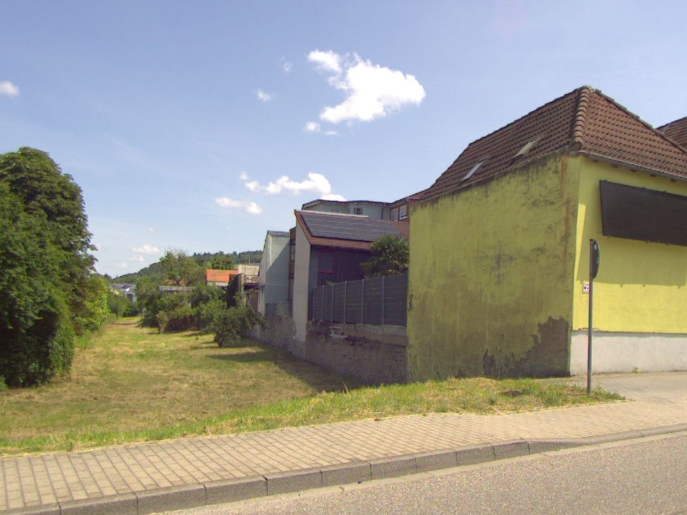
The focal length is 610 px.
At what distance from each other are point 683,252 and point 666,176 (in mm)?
1774

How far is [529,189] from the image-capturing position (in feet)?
46.3

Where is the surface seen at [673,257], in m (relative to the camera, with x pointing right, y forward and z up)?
(7.59, 14.16, -0.01)

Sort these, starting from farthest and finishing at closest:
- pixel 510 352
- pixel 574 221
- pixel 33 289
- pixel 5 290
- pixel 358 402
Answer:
pixel 33 289, pixel 5 290, pixel 510 352, pixel 574 221, pixel 358 402

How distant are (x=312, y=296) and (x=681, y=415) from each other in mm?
28081

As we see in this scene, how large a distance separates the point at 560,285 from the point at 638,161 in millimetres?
3159

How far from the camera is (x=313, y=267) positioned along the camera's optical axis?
36.0m

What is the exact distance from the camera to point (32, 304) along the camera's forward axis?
2207 cm

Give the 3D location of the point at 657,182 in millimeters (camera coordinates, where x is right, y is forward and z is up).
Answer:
(7051, 13942, 1599)

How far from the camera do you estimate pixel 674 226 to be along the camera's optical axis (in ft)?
45.6

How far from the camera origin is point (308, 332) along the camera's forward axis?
34.3 m

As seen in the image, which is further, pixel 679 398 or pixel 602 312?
pixel 602 312

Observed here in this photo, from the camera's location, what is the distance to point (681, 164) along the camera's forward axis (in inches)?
576

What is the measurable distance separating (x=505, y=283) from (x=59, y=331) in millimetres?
18558

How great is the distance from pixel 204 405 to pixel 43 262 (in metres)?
10.7

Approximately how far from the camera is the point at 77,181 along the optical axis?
3721cm

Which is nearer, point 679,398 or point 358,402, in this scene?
point 358,402

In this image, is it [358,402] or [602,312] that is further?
[602,312]

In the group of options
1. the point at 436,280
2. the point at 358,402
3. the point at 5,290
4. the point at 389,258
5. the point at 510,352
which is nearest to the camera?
the point at 358,402

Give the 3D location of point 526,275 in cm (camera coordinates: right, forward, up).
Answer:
(416, 1392, -42)

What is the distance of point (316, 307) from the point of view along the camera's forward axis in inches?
1346

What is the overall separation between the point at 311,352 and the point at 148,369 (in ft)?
28.5

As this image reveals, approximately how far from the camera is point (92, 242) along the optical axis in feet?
124
